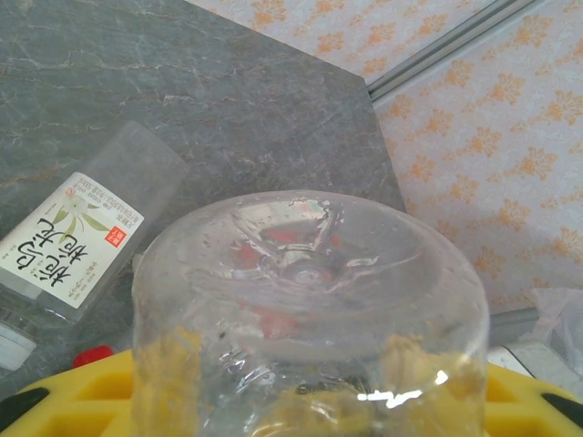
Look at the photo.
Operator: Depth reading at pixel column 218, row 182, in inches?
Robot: 15.8
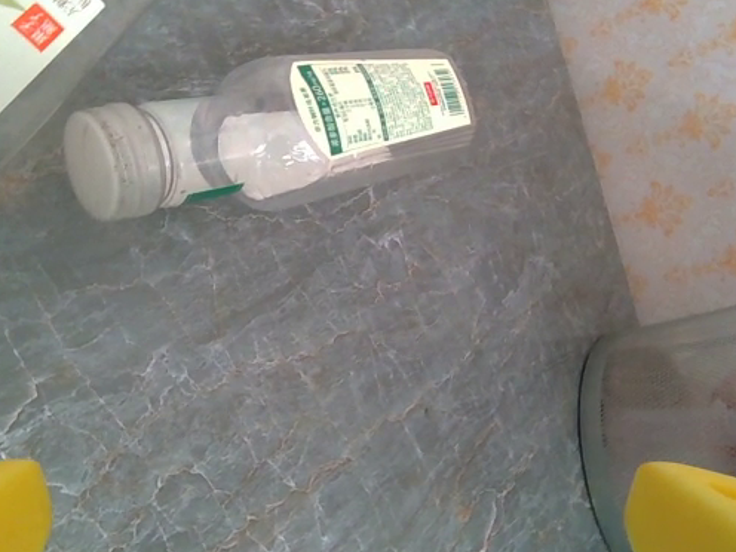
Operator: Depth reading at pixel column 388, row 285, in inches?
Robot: 13.3
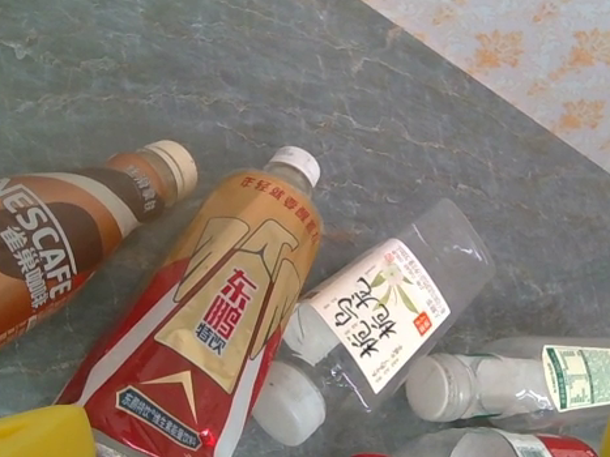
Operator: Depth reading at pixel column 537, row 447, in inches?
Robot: 11.9
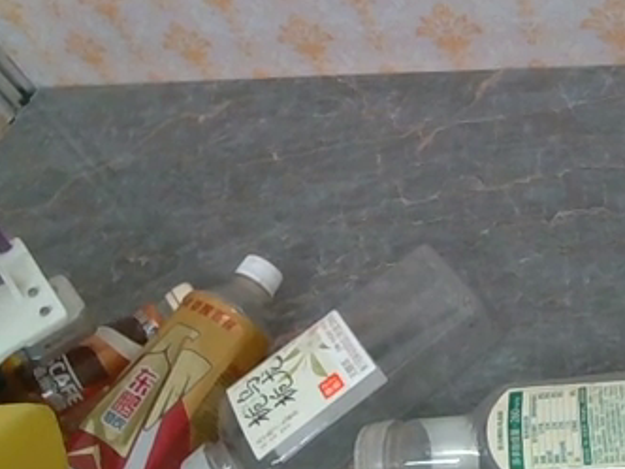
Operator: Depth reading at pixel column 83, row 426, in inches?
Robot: 18.3
